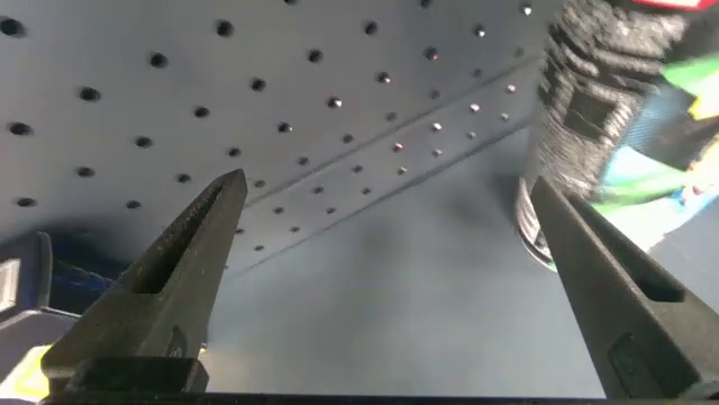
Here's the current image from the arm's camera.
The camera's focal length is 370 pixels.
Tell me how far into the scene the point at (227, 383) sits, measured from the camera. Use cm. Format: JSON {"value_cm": 20.4}
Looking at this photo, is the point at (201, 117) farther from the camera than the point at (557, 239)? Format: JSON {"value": true}
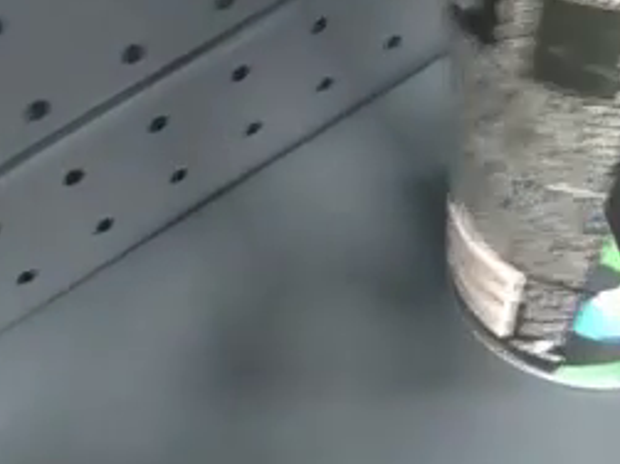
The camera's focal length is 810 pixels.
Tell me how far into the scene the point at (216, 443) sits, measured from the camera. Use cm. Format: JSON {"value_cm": 20.4}
